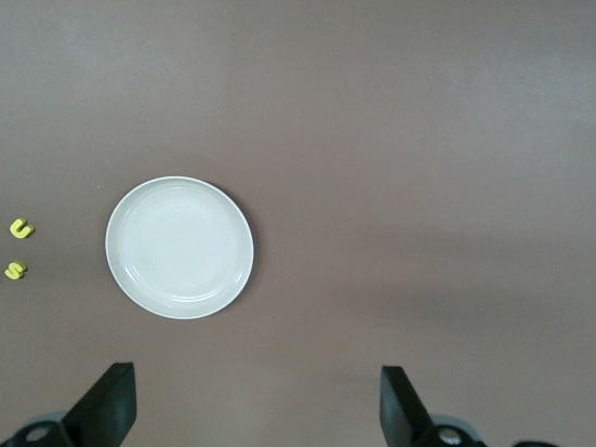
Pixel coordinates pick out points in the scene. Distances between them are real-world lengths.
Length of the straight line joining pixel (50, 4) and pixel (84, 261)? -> Straight-line distance, pixel (50, 4) to pixel (84, 261): 0.335m.
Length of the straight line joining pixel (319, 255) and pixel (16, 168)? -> Straight-line distance, pixel (319, 255) to pixel (16, 168): 0.429m.
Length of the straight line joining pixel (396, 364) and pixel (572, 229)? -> Straight-line distance, pixel (396, 364) to pixel (572, 229): 0.312m.
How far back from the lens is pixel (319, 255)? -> Pixel (319, 255) is at a depth of 0.587m.
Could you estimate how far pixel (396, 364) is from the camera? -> The distance between the lens and pixel (396, 364) is 0.625m.
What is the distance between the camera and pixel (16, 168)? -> Measured from the camera, pixel (16, 168) is 0.553m away.
